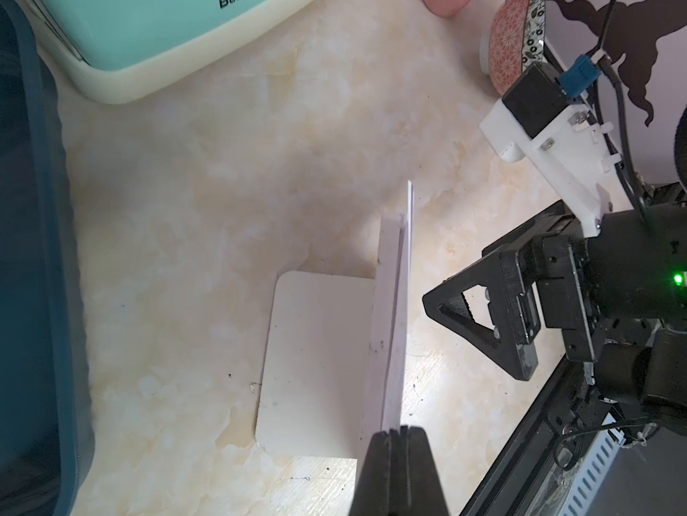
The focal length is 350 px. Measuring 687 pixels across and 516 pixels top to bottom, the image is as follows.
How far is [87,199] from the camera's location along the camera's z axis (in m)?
0.32

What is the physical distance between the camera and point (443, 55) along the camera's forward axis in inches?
16.43

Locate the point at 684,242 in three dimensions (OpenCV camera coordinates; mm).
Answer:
(163, -7, 146)

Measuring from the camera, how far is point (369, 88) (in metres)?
0.39

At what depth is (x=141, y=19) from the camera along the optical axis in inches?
10.62

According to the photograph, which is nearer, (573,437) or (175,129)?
(175,129)

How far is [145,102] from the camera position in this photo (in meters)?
0.34

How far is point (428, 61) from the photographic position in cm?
41.1

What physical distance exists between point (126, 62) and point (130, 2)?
0.05 m

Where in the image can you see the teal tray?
(60, 281)

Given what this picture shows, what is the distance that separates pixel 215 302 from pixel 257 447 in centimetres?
12.4

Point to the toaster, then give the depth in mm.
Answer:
(170, 8), 278 mm

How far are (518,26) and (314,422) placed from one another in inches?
16.59

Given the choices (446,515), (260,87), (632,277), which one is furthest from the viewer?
(260,87)

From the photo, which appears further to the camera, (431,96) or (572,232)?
(431,96)

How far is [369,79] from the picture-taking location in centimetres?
39.0

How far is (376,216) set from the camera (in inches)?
14.64

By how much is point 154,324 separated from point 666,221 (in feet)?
1.18

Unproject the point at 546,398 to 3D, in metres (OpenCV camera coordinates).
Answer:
(0.242, 0.156, 0.387)
